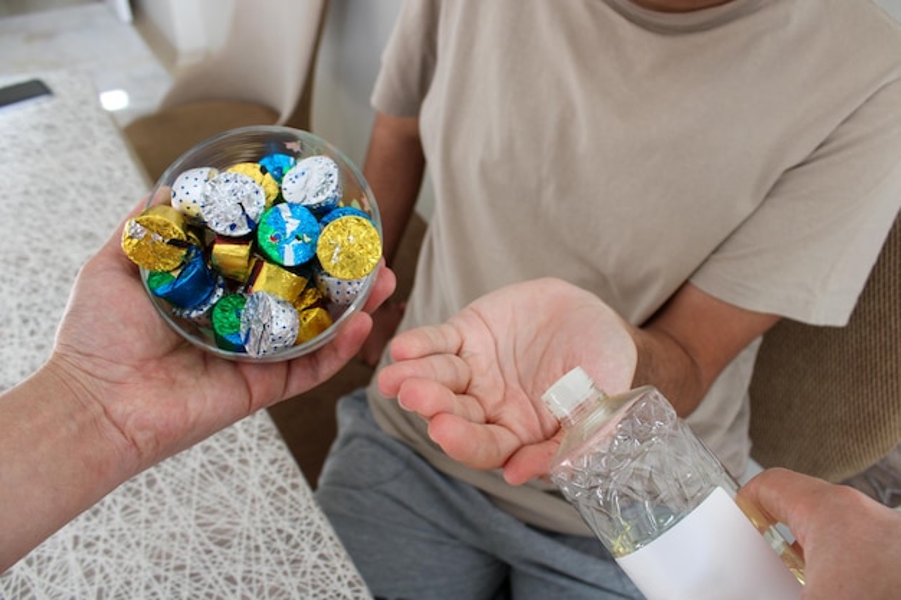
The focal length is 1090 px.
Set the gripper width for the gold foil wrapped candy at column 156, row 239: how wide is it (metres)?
0.031 m.
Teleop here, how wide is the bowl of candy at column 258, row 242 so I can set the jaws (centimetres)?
12.2 cm.
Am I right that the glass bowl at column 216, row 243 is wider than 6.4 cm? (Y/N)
Y.
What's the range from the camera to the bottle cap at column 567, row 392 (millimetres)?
495 mm.
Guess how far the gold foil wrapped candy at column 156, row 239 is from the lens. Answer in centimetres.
54.0 cm.
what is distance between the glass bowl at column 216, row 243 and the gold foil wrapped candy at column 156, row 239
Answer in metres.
0.040 m.
